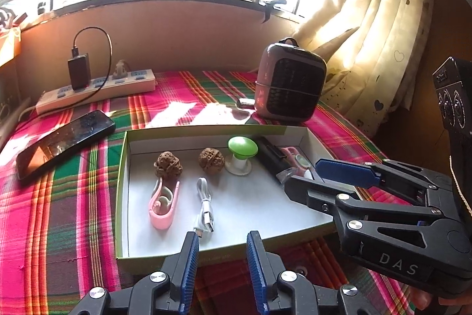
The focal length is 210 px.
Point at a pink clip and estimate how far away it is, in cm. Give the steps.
Position in the image: (161, 205)
Endpoints: (149, 201), (175, 206)
Span in pixels = √((175 − 149)² + (206 − 201)²) = 26 px
True span ≈ 2.3 cm
Depth = focal length × true span / span in pixels = 210 × 2.3 / 26 = 18.6 cm
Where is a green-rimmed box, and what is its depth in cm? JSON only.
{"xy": [250, 202], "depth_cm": 20.7}
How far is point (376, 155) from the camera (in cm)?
34.3
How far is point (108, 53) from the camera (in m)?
0.373
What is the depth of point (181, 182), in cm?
21.0
